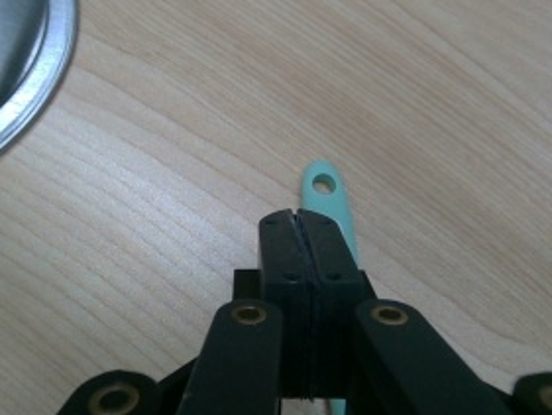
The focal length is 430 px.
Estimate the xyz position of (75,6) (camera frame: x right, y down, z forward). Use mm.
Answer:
(-75, -75, 157)

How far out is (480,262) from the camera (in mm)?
141

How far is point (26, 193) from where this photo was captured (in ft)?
0.434

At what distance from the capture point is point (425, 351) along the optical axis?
0.204 ft

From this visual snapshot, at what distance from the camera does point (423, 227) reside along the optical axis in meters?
0.143

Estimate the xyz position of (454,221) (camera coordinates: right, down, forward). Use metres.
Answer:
(0.060, 0.005, 0.145)

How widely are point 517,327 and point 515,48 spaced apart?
110 mm

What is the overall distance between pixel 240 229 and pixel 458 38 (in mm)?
117

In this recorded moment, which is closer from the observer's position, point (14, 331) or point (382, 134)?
point (14, 331)

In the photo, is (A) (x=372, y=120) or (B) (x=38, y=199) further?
(A) (x=372, y=120)

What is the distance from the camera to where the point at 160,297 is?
0.413ft

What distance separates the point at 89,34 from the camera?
15.6 centimetres

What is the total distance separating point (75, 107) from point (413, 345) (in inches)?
5.22

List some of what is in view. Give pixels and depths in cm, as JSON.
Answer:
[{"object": "teal handle", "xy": [325, 193], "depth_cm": 14.4}]

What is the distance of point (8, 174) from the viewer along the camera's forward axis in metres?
0.134

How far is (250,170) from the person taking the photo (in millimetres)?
143

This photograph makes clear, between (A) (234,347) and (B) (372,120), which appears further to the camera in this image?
(B) (372,120)

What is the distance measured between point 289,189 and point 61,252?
0.243 feet
